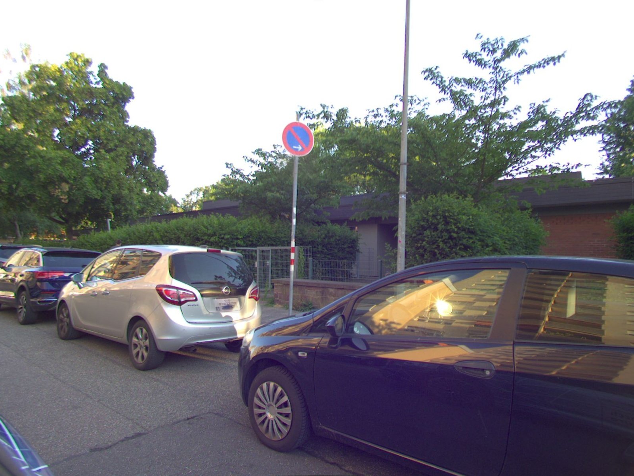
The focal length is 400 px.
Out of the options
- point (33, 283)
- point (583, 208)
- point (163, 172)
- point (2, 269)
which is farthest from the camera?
point (163, 172)

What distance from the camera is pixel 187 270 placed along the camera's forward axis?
5.01 meters

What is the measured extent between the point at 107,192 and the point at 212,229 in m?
11.5

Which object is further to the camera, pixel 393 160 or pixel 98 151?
pixel 98 151

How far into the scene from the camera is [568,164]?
10.4 metres

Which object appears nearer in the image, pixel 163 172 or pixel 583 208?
pixel 583 208

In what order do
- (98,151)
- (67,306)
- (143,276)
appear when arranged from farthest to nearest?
1. (98,151)
2. (67,306)
3. (143,276)

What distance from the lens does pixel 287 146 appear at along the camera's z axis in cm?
666

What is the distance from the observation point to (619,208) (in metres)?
14.1

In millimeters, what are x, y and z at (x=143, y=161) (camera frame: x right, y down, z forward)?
(-11033, -4727, 25253)

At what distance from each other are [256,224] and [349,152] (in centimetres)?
400

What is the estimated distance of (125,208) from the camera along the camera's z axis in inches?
860

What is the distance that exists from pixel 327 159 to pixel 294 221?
5022mm

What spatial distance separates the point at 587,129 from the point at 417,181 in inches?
186

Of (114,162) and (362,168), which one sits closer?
(362,168)

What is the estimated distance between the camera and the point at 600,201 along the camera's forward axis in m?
14.1

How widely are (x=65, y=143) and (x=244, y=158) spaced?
12.8 m

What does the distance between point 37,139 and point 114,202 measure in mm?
4835

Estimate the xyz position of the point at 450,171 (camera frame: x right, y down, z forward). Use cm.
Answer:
(340, -165, 1004)

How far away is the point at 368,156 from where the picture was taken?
11105 mm

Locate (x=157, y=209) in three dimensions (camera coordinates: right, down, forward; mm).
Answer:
(-10356, -1787, 25852)

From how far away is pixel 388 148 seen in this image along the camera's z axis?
10.4 m

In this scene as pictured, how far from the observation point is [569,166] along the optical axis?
1035 cm
